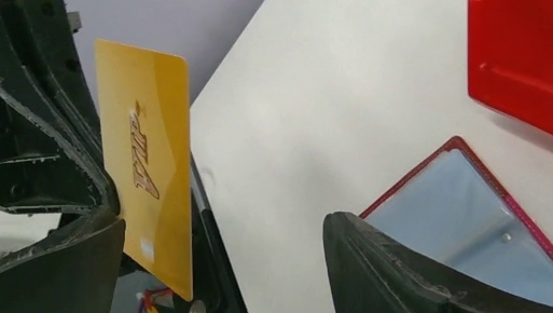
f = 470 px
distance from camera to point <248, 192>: 49.0 cm
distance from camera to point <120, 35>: 65.2 cm
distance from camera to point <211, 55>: 71.4 cm
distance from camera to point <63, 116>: 19.5 cm
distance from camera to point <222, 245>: 49.2 cm
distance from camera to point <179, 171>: 14.2 cm
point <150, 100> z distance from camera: 14.3 cm
